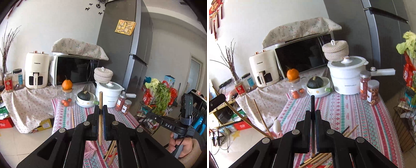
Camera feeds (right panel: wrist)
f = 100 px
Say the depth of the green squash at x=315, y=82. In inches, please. ~23.1 in.
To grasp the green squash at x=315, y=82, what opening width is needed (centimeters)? ~10.2 cm.
